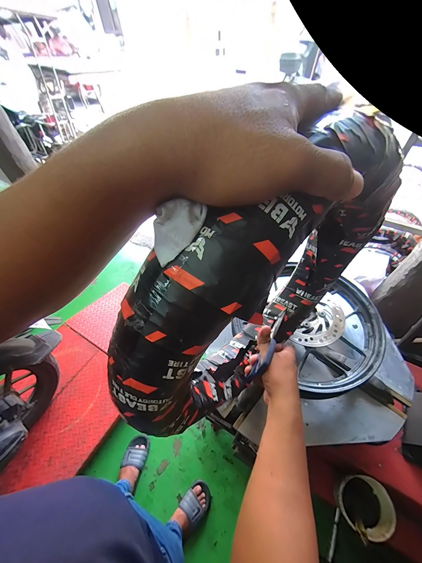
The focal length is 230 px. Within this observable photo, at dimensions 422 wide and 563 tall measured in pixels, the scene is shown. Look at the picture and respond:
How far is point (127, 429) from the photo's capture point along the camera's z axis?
1.19 meters

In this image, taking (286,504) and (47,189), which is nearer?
(47,189)

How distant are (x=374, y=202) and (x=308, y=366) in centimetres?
48.8

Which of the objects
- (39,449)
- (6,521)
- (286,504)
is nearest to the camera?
(6,521)

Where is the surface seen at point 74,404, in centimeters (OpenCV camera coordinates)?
(-69.9, 62.6, 117.4)

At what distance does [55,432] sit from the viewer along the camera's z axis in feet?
3.59

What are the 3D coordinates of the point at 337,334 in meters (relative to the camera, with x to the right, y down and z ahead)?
(0.306, 0.129, 0.556)

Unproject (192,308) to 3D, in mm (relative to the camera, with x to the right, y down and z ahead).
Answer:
(-12, 18, 149)

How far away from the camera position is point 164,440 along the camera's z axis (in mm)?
1179

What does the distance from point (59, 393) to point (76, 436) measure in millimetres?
244

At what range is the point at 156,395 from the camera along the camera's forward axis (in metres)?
0.18

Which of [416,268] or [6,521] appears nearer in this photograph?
[6,521]

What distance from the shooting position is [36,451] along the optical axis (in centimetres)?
104.5

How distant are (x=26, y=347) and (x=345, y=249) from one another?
118.3cm

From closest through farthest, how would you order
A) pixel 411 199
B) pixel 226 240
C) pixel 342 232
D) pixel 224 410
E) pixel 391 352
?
pixel 226 240, pixel 342 232, pixel 224 410, pixel 391 352, pixel 411 199

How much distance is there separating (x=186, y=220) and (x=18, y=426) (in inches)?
47.41

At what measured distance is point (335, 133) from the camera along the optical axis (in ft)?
0.52

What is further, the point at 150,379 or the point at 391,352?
the point at 391,352

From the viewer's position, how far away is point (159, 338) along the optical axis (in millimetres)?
158

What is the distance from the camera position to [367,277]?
1090mm

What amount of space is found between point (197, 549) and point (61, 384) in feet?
3.14

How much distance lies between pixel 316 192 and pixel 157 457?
55.19 inches

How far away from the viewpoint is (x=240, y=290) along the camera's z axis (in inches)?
5.70
